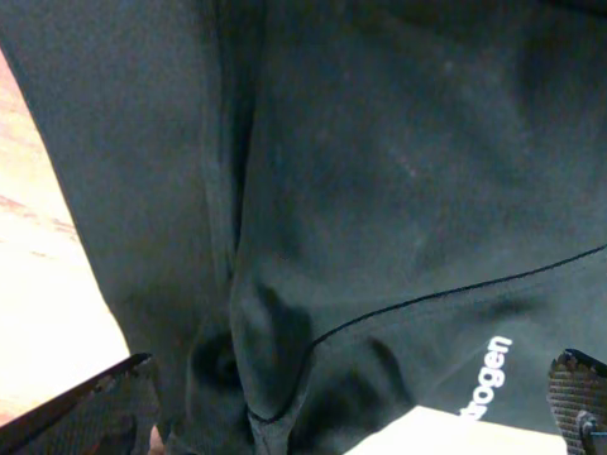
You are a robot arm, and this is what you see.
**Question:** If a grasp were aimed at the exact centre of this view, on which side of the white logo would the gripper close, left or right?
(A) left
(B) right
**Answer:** A

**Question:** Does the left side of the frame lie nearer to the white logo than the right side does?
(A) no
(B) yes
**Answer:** A

